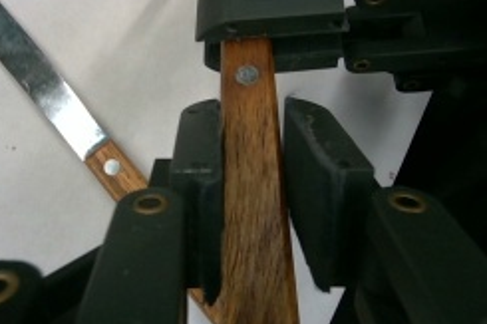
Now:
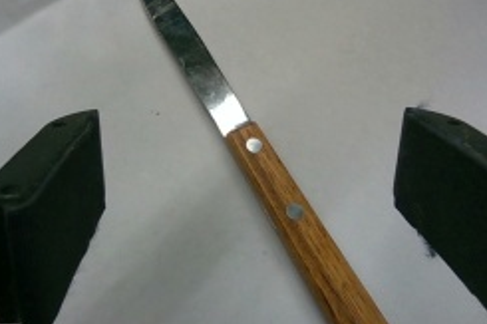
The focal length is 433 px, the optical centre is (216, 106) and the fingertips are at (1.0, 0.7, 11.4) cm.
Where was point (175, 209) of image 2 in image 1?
[51, 244]
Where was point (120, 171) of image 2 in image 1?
out of view
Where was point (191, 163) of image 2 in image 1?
[58, 193]
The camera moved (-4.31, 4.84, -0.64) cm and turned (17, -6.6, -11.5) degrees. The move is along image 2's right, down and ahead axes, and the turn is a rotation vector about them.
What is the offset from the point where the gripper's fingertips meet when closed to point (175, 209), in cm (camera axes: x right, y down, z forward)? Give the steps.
In image 1: (51, 244)
Lens distortion: small
Corrected for the turn = (51, 244) rotated by (-17, 6.6, 11.5) degrees = (48, 357)
Parallax in y = 357 − 209 = 148 px
Pixels from centre = 357 − 106 = 251 px
Depth = (focal length × move down − pixels from centre × move ahead) ÷ parallax = (433 × 4.84 − 251 × (-0.64)) ÷ 148 = (2095.72 − (-160.64)) ÷ 148 = 2256.36 ÷ 148 = 15.2 cm
Right of the camera = (x − centre x) × depth ÷ focal length = (175 − 216) × 15.2 ÷ 433 = -1.4 cm
Down from the camera = (y − centre y) × depth ÷ focal length = (209 − 106) × 15.2 ÷ 433 = 3.6 cm
Offset = (right, down, depth) − fingertips = (-1.4, 3.6, 15.2) − (1.0, 0.7, 11.4) = (-2.4, 2.9, 3.8) cm
Would the fingertips close on that exact spot? no
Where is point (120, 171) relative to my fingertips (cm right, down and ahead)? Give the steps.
In image 1: out of view, so can't triangulate
Estimated depth ≈ 15.8 cm
Right of the camera = (x − centre x) × depth ÷ focal length = (120 − 216) × 15.8 ÷ 433 = -3.5 cm
Down from the camera = (y − centre y) × depth ÷ focal length = (171 − 106) × 15.8 ÷ 433 = 2.4 cm
Offset = (right, down, depth) − fingertips = (-3.5, 2.4, 15.8) − (1.0, 0.7, 11.4) = (-4.5, 1.7, 4.4) cm
Would the fingertips close on that exact spot? no
